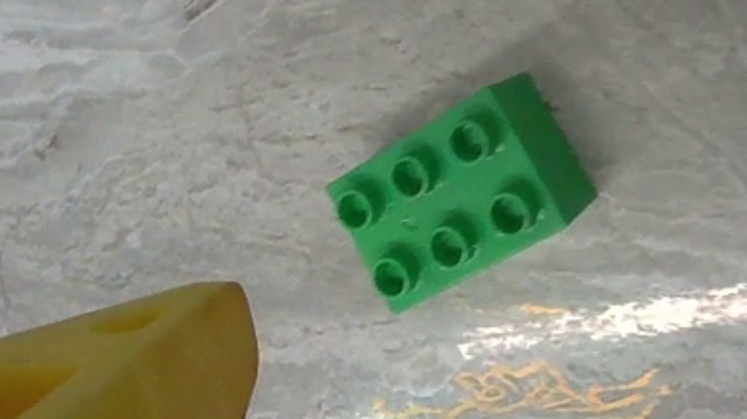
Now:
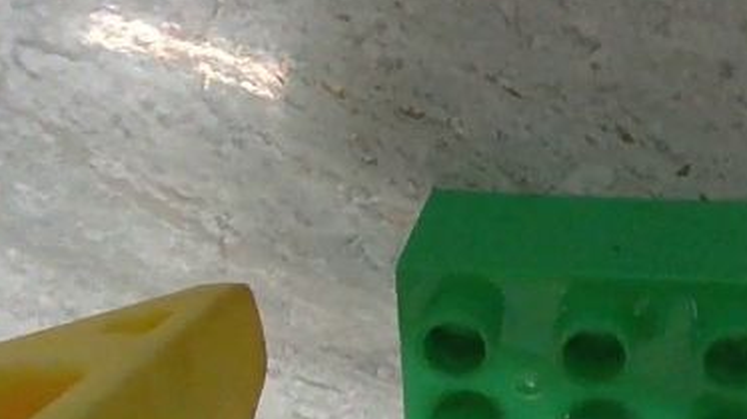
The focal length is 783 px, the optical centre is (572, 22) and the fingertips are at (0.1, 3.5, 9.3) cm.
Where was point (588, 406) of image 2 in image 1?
[441, 218]
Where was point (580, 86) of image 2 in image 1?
[403, 66]
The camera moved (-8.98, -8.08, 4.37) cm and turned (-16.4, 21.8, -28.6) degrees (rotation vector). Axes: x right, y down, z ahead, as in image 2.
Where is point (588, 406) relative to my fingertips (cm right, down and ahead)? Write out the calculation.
Same point in image 1: (441, 218)
Lens distortion: small
With the camera's turn undone = (441, 218) rotated by (16.4, -21.8, 28.6) degrees = (77, -171)
Shift in y = -171 - 406 = -577 px
Pixels from centre = -171 - 22 = -193 px
Depth = (focal length * move down - pixels from centre * move ahead) / shift = (783 * (-8.08) - (-193) * 4.37) / (-577) = (-6326.64 - (-843.41)) / (-577) = -5483.23 / (-577) = 9.5 cm
Right of the camera = (x - centre x) * depth / focal length = (588 - 572) * 9.5 / 783 = 0.2 cm
Down from the camera = (y - centre y) * depth / focal length = (406 - 22) * 9.5 / 783 = 4.7 cm
From the fingertips = (right, down, depth) - fingertips = (0.2, 4.7, 9.5) - (0.1, 3.5, 9.3) = (0.1, 1.2, 0.2) cm
Would closing now pinch that exact spot? maybe
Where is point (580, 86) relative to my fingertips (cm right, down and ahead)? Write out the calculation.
Same point in image 1: (403, 66)
Lens distortion: small
With the camera's turn undone = (403, 66) rotated by (16.4, -21.8, 28.6) degrees = (102, -361)
Shift in x = 102 - 580 = -478 px
Pixels from centre = 102 - 572 = -470 px
Depth = (focal length * move right - pixels from centre * move ahead) / shift = (783 * (-8.98) - (-470) * 4.37) / (-478) = (-7031.34 - (-2053.9)) / (-478) = -4977.44 / (-478) = 10.4 cm
Right of the camera = (x - centre x) * depth / focal length = (580 - 572) * 10.4 / 783 = 0.1 cm
Down from the camera = (y - centre y) * depth / focal length = (86 - 22) * 10.4 / 783 = 0.9 cm
From the fingertips = (right, down, depth) - fingertips = (0.1, 0.9, 10.4) - (0.1, 3.5, 9.3) = (0.0, -2.6, 1.1) cm
Would closing now pinch that exact spot? no
